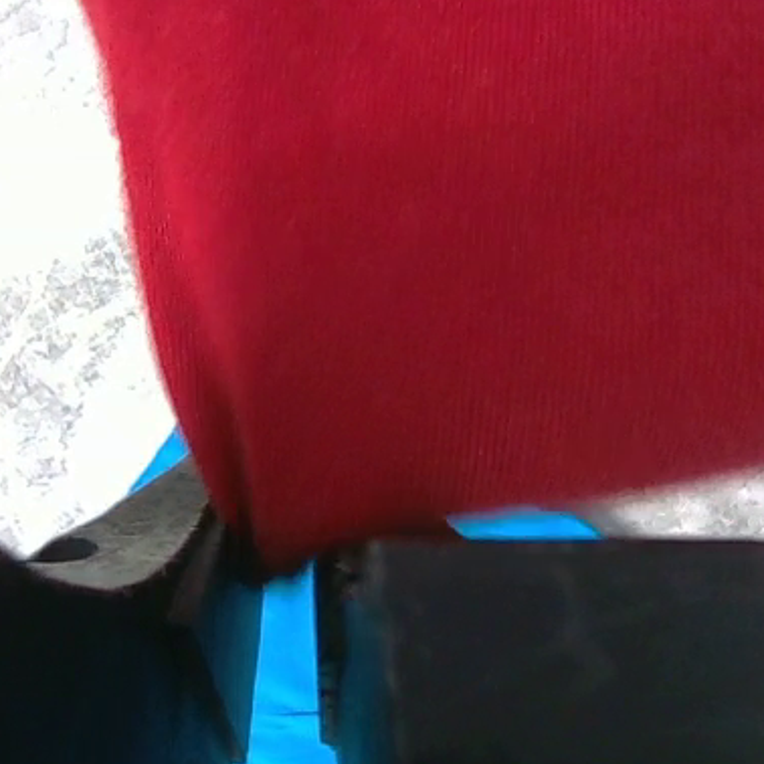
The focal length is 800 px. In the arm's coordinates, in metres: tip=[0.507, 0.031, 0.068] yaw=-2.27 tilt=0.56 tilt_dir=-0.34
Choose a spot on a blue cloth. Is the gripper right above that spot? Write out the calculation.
Blue cloth: at (290, 762)
Spot straight below the gripper: (342, 310)
Offset right in the image: about -0.016 m
Offset up in the image: about -0.160 m
Image right, in the arm's axes = (cos(yaw), sin(yaw)) = (cos(-2.27), sin(-2.27)) = (-0.644, -0.765)
Image up, in the arm's axes = (-sin(yaw), cos(yaw)) = (0.765, -0.644)
Move = offset right * image right + offset up * image up = -0.016 * (-0.644, -0.765) + (-0.160) * (0.765, -0.644) = (-0.112, 0.115) m
Target = tip + move = (0.507, 0.031) + (-0.112, 0.115) = (0.395, 0.146) m
Length of the move = sqrt((-0.112)^2 + 0.115^2) = 0.161 m
Lined up (within 0.02 m)? 0.161 >= 0.02, so no
